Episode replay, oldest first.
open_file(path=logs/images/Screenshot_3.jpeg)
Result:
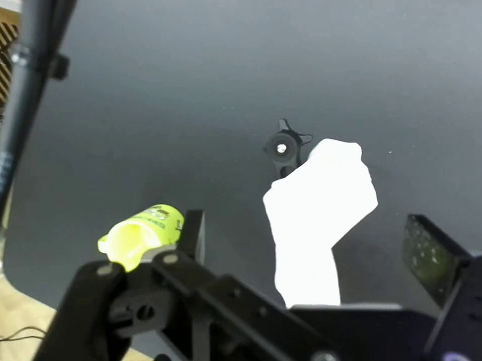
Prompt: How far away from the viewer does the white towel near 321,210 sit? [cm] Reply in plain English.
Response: The camera is separated from the white towel near 321,210 by 30.4 centimeters.

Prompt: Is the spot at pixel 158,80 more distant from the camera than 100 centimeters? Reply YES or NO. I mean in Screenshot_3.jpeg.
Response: NO.

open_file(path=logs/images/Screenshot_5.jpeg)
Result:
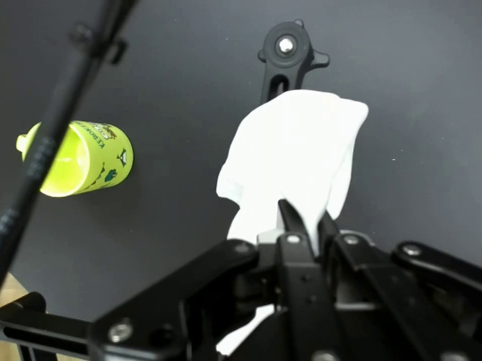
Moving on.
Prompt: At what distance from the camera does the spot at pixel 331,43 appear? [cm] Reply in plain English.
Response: The spot at pixel 331,43 sits 41.4 centimeters from the camera.

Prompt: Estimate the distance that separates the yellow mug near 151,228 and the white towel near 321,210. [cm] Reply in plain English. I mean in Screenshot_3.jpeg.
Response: The real-world distance between the yellow mug near 151,228 and the white towel near 321,210 is approximately 27.4 centimeters.

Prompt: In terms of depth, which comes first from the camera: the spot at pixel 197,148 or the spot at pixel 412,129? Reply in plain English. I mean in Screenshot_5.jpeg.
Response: Checking the spot at pixel 197,148 against the spot at pixel 412,129, the one with less depth is the spot at pixel 412,129.

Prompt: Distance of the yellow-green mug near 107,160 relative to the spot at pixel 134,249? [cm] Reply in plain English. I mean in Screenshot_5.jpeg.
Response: Measured in 3D, the distance from the spot at pixel 134,249 to the yellow-green mug near 107,160 is 14.0 centimeters.

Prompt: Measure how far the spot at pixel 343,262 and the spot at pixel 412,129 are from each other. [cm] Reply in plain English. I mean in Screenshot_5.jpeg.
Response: The spot at pixel 412,129 lies at a distance from the spot at pixel 343,262 of about 33.4 centimeters.

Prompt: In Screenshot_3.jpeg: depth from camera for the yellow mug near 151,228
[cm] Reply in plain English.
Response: The distance from the camera to the yellow mug near 151,228 is 49.9 centimeters.

